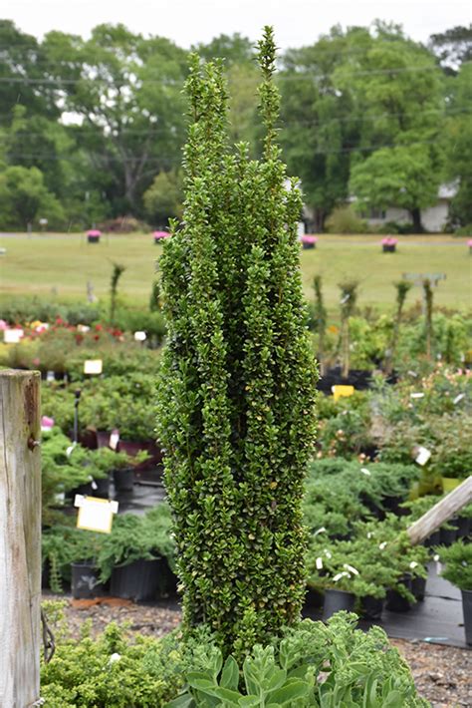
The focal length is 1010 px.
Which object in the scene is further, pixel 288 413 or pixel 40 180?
pixel 40 180

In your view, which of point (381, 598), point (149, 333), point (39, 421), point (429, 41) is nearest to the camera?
point (39, 421)

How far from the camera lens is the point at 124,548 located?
19.0ft

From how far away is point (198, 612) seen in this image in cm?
328

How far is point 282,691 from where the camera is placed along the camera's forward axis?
9.23 feet

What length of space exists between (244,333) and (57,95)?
2916 cm

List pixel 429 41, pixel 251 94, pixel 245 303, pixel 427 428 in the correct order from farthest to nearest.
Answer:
pixel 429 41 > pixel 251 94 > pixel 427 428 > pixel 245 303

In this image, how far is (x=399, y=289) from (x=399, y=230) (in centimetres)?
1489

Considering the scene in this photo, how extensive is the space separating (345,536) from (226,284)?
328 cm

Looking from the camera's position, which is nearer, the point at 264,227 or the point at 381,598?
the point at 264,227

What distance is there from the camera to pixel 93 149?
30.9m

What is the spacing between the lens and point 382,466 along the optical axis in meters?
7.33

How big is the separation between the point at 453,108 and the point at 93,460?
23.6m

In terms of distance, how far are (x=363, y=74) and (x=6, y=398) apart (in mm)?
28542

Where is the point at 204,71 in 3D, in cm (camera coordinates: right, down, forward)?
(-11, -95, 341)

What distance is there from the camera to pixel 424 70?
29125 millimetres

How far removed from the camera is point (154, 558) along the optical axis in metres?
5.69

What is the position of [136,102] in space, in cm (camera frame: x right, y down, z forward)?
(-302, -766, 3084)

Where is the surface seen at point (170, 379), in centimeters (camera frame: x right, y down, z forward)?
(-21, 8, 320)

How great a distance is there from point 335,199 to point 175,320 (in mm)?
26389

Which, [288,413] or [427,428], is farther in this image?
[427,428]

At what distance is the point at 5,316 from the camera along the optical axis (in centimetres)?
1819

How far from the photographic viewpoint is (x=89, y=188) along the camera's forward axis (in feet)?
98.7
